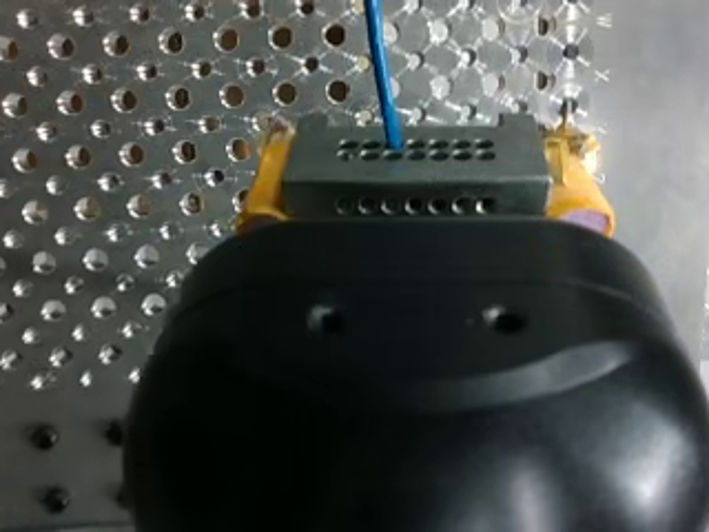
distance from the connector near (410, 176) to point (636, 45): 0.185 m
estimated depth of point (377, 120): 0.262 m
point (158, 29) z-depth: 0.252 m
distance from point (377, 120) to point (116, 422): 0.168 m
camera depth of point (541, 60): 0.256 m
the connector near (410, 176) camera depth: 0.117 m
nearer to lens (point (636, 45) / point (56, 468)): point (636, 45)
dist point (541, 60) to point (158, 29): 0.146 m
